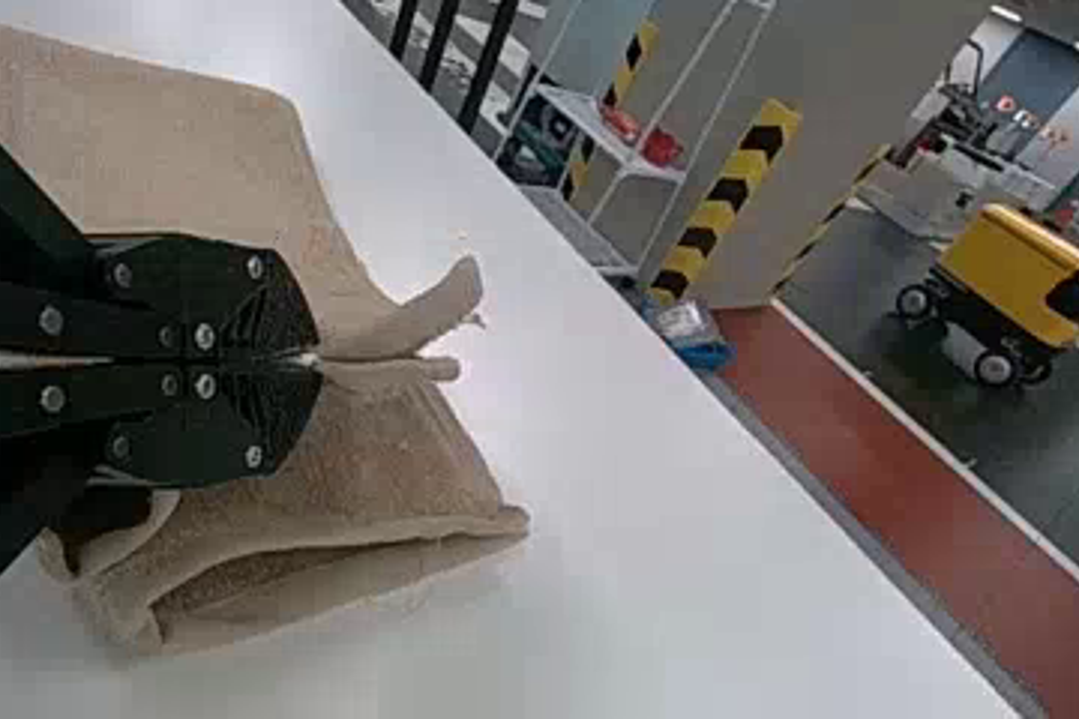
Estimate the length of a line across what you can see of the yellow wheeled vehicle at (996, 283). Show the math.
Physical span ~ 75.1 cm
Endpoints: (953, 243), (1067, 349)
Apparent span = sqrt((1067 - 953)**2 + (349 - 243)**2) = 156 px
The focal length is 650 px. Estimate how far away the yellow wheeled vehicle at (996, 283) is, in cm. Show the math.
Depth = focal length * physical span / apparent span = 650 * 75.1 / 156 = 312.9 cm
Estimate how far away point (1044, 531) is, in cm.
240.9
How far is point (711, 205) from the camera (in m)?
2.209
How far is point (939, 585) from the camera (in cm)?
185.9
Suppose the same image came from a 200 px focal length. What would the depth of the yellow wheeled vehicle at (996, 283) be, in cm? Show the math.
Depth = focal length * physical span / apparent span = 200 * 75.1 / 156 = 96.3 cm
